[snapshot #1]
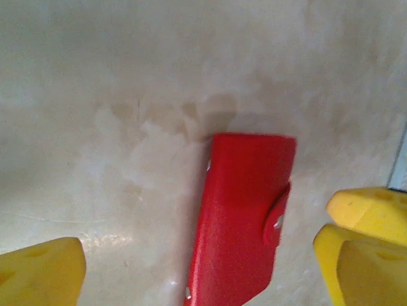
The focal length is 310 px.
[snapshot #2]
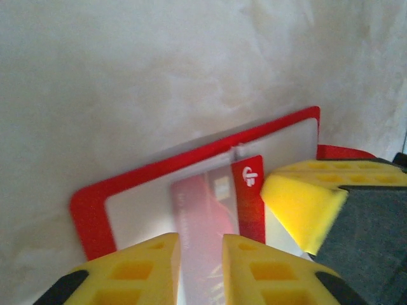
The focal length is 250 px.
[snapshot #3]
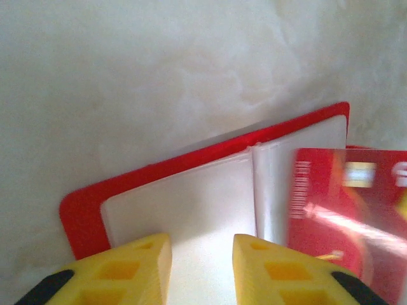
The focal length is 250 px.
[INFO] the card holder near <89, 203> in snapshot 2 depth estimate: 88 mm
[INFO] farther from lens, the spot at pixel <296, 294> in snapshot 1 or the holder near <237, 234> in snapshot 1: The spot at pixel <296, 294> in snapshot 1
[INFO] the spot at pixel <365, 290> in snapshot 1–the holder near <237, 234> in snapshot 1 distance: 102 mm
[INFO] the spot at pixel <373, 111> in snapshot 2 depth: 235 mm
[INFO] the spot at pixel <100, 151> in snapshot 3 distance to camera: 78 mm
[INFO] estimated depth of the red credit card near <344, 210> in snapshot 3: 106 mm
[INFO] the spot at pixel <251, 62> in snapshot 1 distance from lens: 175 mm
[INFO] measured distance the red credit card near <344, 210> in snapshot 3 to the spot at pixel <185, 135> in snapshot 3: 74 mm
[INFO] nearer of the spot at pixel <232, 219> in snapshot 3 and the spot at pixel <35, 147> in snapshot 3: The spot at pixel <35, 147> in snapshot 3
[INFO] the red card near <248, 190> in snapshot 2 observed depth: 129 mm
